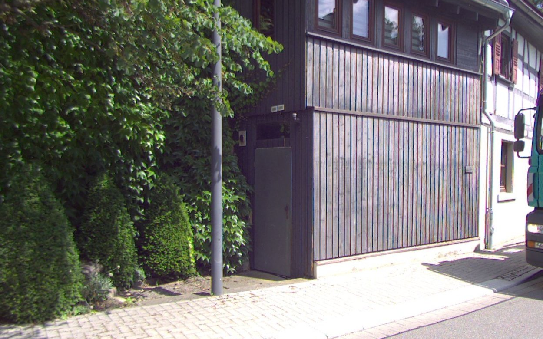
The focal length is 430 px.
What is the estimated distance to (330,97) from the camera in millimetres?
6760

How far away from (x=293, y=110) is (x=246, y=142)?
1.22 m

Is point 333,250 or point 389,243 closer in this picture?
point 333,250

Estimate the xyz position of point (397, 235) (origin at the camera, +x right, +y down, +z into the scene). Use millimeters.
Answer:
(2259, 1126, 7482)

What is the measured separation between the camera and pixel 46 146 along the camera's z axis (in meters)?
6.37

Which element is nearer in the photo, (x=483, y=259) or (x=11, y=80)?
(x=11, y=80)

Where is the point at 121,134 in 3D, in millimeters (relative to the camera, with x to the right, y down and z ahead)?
(-2306, -505, 6777)

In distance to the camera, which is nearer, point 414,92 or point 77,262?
point 77,262

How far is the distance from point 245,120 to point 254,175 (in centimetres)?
93

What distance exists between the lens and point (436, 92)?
8122 mm

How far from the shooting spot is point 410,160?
7.66 m

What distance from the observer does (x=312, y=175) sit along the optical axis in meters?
6.41

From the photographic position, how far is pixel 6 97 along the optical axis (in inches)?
240

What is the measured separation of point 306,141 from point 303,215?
1101 millimetres

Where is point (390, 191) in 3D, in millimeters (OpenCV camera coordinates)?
(2083, 365, 7359)

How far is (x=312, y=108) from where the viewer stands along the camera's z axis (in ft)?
21.0

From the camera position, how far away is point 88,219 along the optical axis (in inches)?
231

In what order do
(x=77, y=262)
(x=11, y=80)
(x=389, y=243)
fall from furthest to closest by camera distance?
(x=389, y=243), (x=11, y=80), (x=77, y=262)

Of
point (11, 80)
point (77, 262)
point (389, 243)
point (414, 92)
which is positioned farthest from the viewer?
point (414, 92)

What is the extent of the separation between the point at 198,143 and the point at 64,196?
2129 mm

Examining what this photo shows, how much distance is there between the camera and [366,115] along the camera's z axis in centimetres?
700

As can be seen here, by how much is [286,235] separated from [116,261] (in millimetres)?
2484

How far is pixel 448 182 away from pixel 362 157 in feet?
7.98
